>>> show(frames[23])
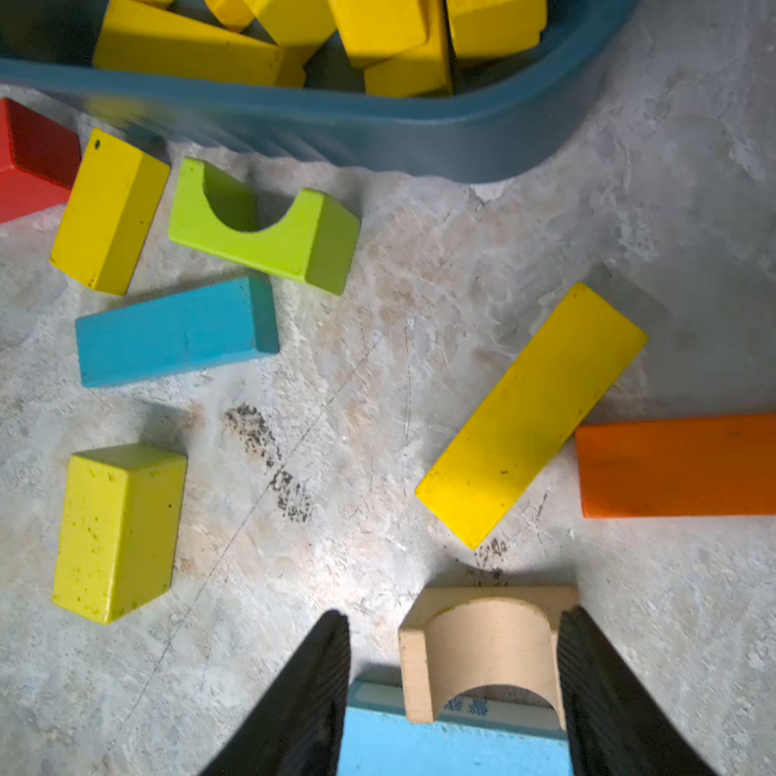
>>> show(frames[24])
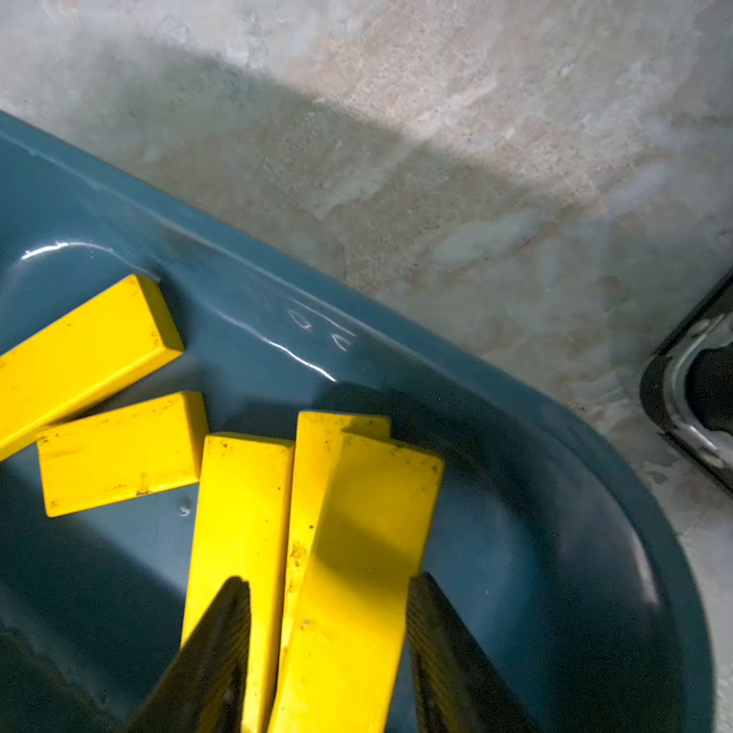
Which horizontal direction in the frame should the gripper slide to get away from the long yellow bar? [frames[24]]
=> right
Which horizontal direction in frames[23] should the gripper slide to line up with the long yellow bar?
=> right
